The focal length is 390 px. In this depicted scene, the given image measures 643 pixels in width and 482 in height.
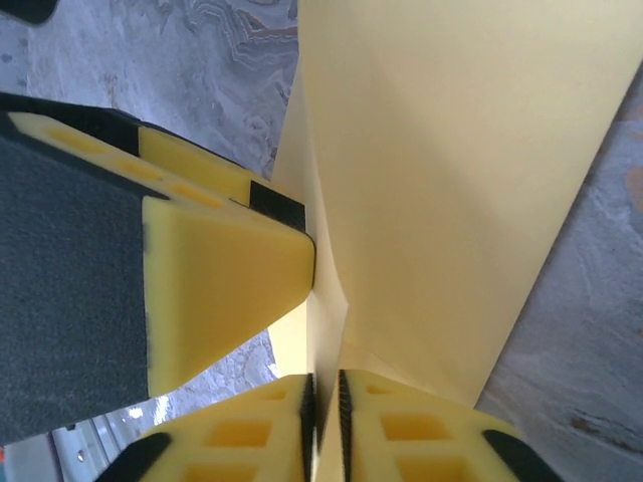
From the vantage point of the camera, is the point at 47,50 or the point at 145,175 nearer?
the point at 145,175

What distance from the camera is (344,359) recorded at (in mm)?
122

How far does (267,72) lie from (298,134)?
0.031 m

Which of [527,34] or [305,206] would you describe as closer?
[527,34]

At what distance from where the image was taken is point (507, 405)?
0.088 metres

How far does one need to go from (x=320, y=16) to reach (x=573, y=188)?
3.63 inches

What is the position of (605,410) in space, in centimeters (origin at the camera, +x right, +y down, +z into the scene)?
(5.5, 3.3, 7.5)

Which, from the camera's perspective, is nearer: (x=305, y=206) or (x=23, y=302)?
(x=23, y=302)

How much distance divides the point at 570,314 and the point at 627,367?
0.013m

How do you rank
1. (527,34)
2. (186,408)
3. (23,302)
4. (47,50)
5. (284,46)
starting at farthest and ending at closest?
1. (47,50)
2. (186,408)
3. (284,46)
4. (527,34)
5. (23,302)

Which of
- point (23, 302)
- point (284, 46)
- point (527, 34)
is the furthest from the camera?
point (284, 46)

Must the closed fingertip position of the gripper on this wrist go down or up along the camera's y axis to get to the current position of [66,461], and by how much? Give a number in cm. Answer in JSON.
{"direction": "down", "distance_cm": 18.3}

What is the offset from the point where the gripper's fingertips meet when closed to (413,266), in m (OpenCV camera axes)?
(0.023, -0.029, 0.011)

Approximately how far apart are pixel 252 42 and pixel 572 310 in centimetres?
14.0

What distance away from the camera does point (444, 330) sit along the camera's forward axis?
9.8 cm

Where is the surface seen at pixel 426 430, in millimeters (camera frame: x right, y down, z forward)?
(19, 34, 70)

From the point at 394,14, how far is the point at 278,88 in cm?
5.1

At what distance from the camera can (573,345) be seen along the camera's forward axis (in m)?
0.078

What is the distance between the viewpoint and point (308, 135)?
0.428 feet

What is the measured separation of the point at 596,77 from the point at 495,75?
0.020m

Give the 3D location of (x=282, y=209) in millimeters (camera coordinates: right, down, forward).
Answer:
(-13, -11, 129)

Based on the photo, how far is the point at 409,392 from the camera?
0.077 m

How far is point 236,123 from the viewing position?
0.161 metres

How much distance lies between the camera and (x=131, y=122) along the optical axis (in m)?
0.122

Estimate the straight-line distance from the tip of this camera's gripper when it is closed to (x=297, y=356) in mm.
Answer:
43

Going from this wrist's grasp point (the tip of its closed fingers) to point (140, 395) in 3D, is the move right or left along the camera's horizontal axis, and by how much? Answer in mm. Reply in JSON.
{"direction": "left", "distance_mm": 33}

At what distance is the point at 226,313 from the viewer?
0.242 ft
